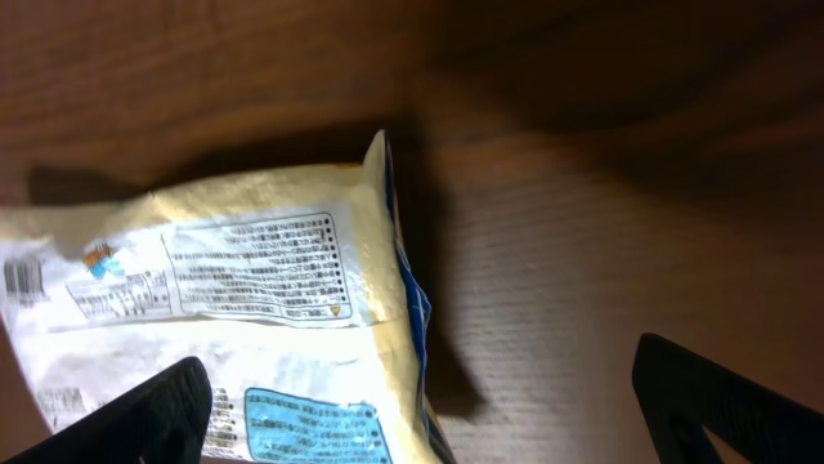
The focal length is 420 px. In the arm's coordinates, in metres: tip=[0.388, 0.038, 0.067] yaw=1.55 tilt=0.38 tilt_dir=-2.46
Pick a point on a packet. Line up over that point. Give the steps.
Packet: at (238, 271)
Going straight down, the gripper lands at: (455, 292)
Gap right in the image: about -0.074 m
Gap up in the image: about 0.011 m
Image right, in the arm's axes = (cos(yaw), sin(yaw)) = (cos(1.55), sin(1.55)) = (0.021, 1.000)
Image up, in the arm's axes = (-sin(yaw), cos(yaw)) = (-1.000, 0.021)
Move = gap right * image right + gap up * image up = -0.074 * (0.021, 1.000) + 0.011 * (-1.000, 0.021) = (-0.013, -0.074) m
New position = tip + move = (0.388, 0.038) + (-0.013, -0.074) = (0.375, -0.036) m
Distance to move = sqrt((-0.013)^2 + (-0.074)^2) = 0.075 m
Lined up before the move (within 0.02 m)? 0.075 >= 0.02, so no
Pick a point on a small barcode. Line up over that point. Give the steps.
Small barcode: at (21, 271)
Going straight down, the gripper lands at: (455, 292)
Gap right in the image: about -0.184 m
Gap up in the image: about 0.004 m
Image right, in the arm's axes = (cos(yaw), sin(yaw)) = (cos(1.55), sin(1.55)) = (0.021, 1.000)
Image up, in the arm's axes = (-sin(yaw), cos(yaw)) = (-1.000, 0.021)
Move = gap right * image right + gap up * image up = -0.184 * (0.021, 1.000) + 0.004 * (-1.000, 0.021) = (-0.008, -0.184) m
New position = tip + move = (0.388, 0.038) + (-0.008, -0.184) = (0.380, -0.146) m
Distance to move = sqrt((-0.008)^2 + (-0.184)^2) = 0.184 m
Lined up before the move (within 0.02 m)? 0.184 >= 0.02, so no
